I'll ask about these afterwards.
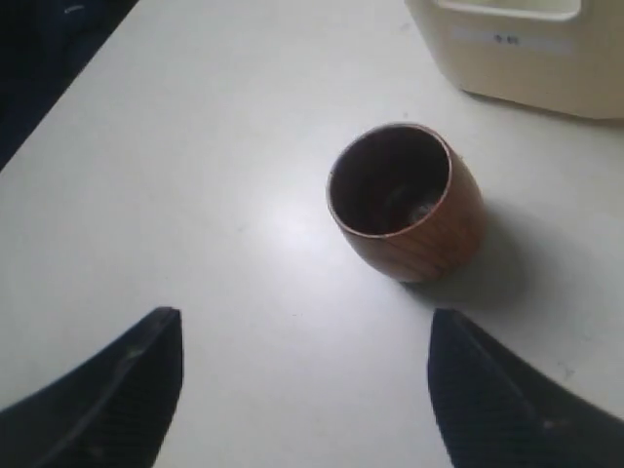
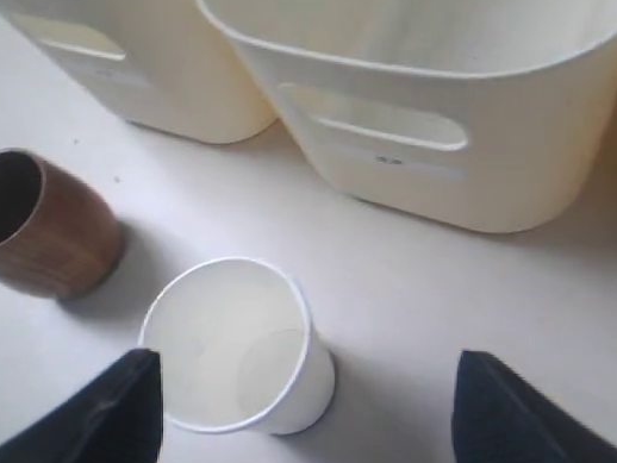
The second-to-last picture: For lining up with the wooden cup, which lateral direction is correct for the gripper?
right
